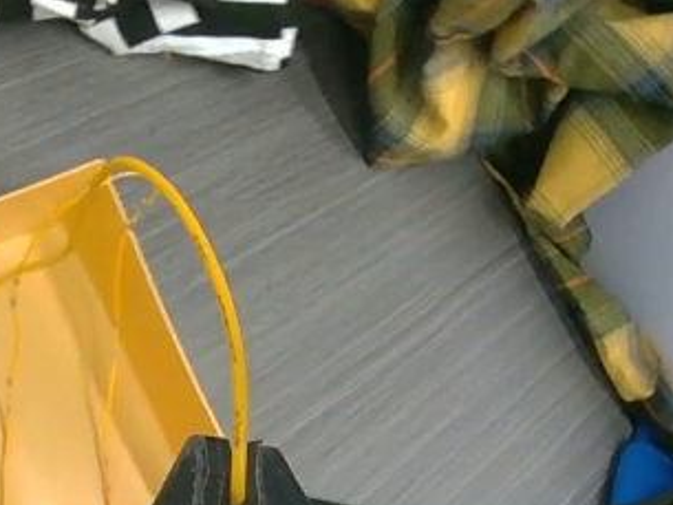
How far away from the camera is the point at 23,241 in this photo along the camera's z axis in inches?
15.25

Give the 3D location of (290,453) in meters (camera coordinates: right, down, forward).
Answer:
(-0.024, 0.102, 0.431)

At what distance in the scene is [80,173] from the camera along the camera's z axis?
34.6 centimetres

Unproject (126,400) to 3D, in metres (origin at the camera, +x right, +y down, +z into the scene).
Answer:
(-0.097, 0.068, 0.389)

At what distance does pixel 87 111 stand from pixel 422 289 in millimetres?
214

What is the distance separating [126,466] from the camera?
1.246 ft

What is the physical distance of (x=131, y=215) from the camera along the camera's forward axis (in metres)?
0.425

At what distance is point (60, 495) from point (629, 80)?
0.363 meters

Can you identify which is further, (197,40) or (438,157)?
(438,157)

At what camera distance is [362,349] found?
47.8 cm

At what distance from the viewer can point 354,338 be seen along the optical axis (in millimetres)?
477

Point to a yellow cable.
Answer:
(237,360)

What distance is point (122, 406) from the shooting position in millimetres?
387

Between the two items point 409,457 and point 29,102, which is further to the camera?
point 409,457

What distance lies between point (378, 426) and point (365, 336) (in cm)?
5.0

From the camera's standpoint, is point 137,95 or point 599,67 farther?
point 599,67

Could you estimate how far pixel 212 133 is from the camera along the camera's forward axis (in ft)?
1.537

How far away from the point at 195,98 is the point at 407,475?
233mm
